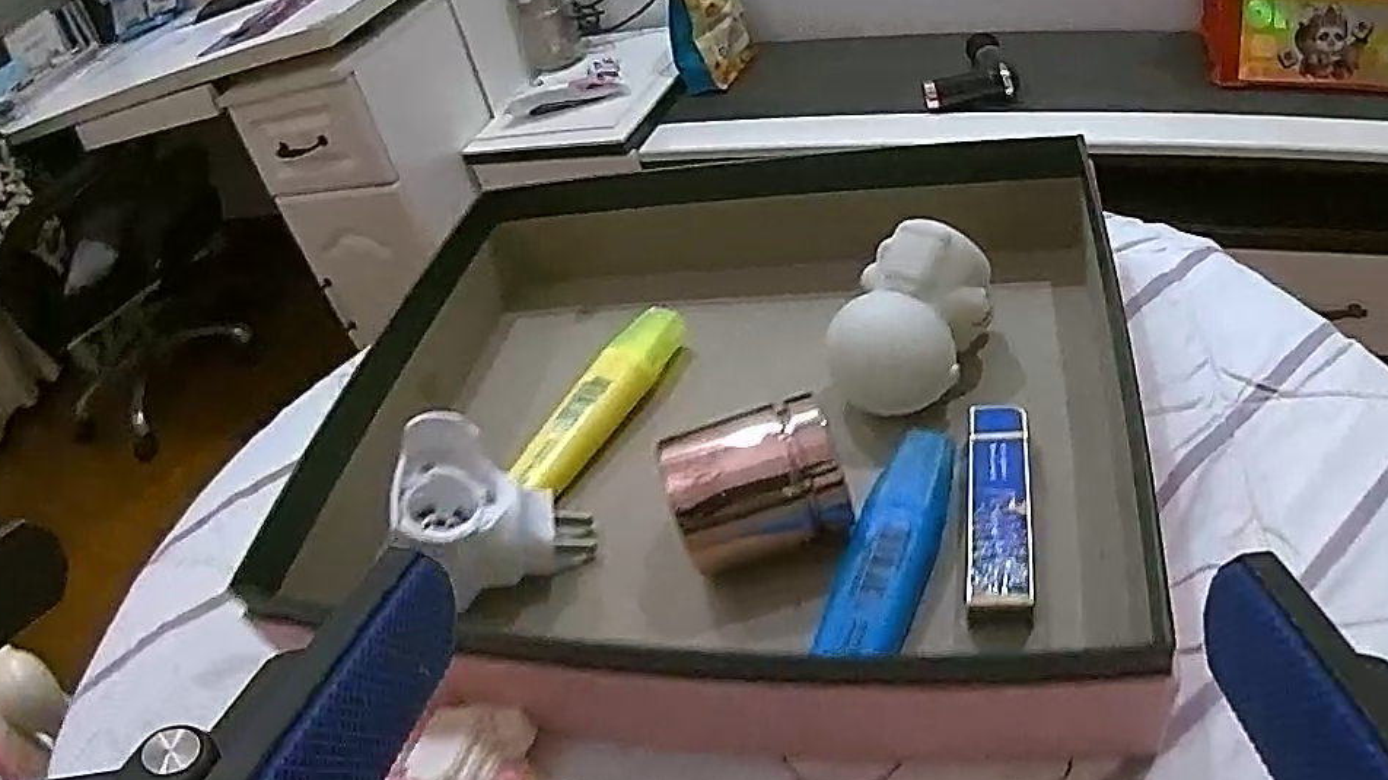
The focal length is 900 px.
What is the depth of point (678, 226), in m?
0.401
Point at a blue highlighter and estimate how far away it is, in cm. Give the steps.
Pixel: (901, 527)
Edge pixels: (852, 533), (934, 564)
Apparent size = √((934 − 852)² + (564 − 533)²) = 88 px
Real size ≈ 2.6 cm
Depth = focal length × real size ÷ apparent size = 900 × 2.6 ÷ 88 = 26.6 cm
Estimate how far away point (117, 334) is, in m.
1.577
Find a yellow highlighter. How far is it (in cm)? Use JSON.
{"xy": [650, 341], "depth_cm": 35.6}
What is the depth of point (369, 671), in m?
0.084
